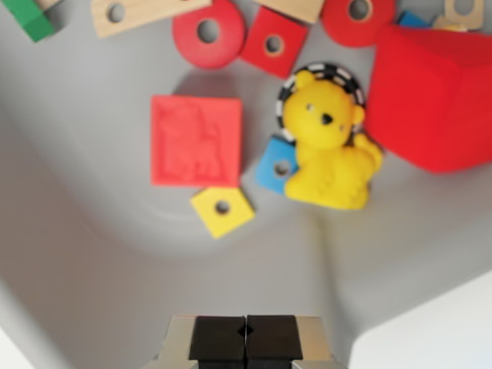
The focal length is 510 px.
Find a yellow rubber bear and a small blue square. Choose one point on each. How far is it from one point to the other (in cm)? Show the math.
Yellow rubber bear: at (330, 145), depth ≈ 33.6 cm
Small blue square: at (276, 165), depth ≈ 36.8 cm
Difference across the image ≈ 3.7 cm
Depth difference = 36.8 - 33.6 = 3.2 cm
Total distance = sqrt(difference across the image^2 + depth difference^2) = sqrt(3.7^2 + 3.2^2) = 4.9 cm
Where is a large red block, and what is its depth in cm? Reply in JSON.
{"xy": [449, 95], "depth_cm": 28.3}
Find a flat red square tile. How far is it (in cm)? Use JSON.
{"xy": [197, 140], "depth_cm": 31.2}
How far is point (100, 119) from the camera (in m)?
0.361
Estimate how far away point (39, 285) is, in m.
0.298
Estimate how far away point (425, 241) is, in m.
0.333
